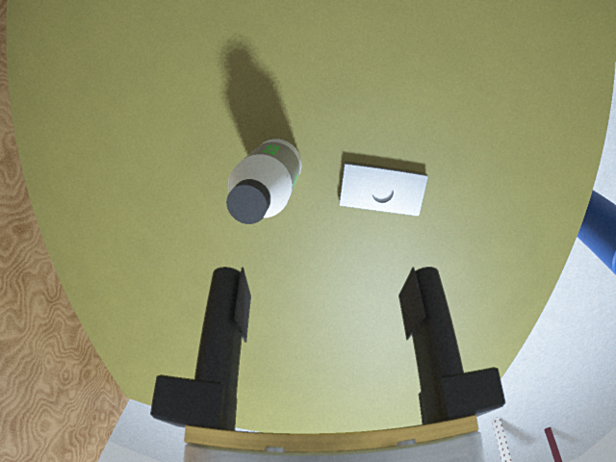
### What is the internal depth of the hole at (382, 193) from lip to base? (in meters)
Around 0.004 m

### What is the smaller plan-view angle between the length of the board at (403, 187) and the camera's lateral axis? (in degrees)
Around 5 degrees

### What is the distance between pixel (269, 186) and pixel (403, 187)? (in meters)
Around 0.141 m

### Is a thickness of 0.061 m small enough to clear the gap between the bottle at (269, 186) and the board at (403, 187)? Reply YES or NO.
NO

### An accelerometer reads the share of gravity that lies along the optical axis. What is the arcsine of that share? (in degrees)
Around 61 degrees

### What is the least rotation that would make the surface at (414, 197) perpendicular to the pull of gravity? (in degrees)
Around 0 degrees

